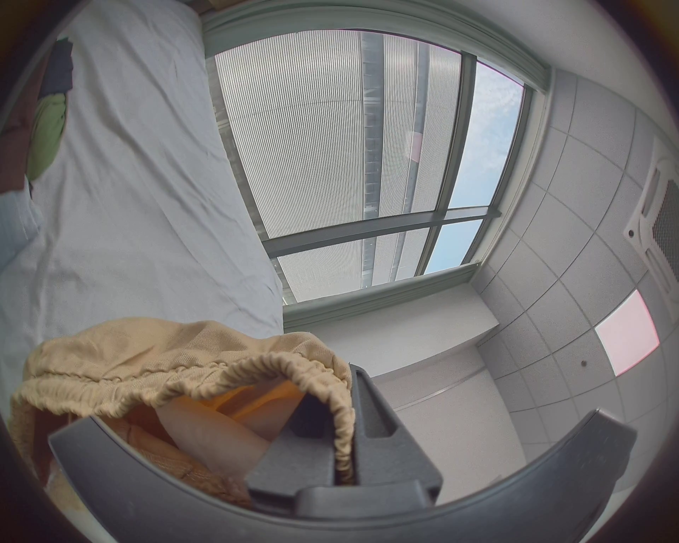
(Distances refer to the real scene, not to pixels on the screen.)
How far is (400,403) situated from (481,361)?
1.393 m

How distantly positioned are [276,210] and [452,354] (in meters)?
2.670

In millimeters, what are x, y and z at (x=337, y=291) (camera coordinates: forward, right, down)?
(2033, -26, 217)

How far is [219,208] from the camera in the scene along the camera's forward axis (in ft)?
2.238

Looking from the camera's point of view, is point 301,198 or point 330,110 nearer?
point 330,110

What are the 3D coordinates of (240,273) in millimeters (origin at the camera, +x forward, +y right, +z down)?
(802, -466, 9)

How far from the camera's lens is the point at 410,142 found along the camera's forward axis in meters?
1.120

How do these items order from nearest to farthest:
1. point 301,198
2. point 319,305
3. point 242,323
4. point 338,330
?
1. point 242,323
2. point 301,198
3. point 319,305
4. point 338,330

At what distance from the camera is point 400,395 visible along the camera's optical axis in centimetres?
197.6

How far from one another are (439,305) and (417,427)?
161.8 centimetres

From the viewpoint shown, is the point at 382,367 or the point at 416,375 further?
the point at 416,375

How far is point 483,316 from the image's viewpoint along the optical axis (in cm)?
211.0

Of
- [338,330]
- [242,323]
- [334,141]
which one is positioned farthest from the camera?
[338,330]

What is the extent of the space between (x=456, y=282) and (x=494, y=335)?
3.140 feet

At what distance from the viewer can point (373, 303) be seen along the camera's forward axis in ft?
6.941

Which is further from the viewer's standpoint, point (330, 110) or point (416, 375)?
point (416, 375)

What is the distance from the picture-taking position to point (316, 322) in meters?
2.068

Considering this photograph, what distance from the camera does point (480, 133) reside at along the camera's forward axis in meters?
1.089

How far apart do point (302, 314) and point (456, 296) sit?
2133 millimetres

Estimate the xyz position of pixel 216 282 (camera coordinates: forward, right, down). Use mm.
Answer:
(571, -433, 39)

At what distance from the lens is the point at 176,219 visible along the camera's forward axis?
1.303 ft

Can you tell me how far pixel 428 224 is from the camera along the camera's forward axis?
1.578 meters

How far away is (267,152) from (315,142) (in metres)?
0.309
